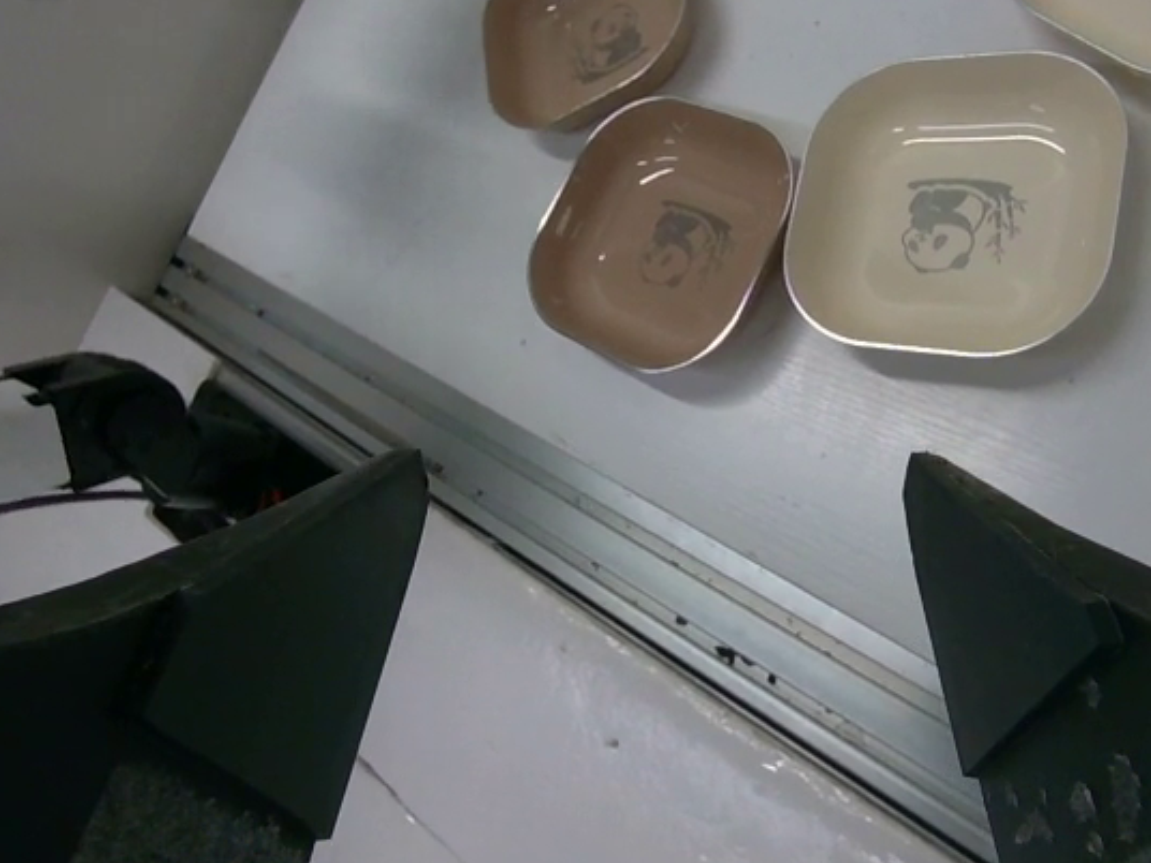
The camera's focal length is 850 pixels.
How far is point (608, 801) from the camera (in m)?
0.407
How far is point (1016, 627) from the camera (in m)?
0.097
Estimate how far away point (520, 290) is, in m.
0.523
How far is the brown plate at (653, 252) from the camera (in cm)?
46.0
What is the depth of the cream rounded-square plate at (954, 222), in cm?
38.1
